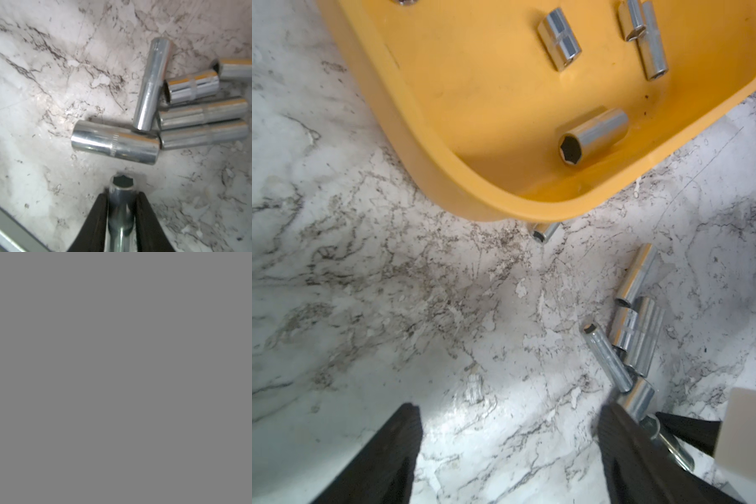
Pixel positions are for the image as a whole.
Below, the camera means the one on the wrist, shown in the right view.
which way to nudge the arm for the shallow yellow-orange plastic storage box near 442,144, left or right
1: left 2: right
1
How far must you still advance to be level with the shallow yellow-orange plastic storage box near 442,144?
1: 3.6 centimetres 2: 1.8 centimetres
2
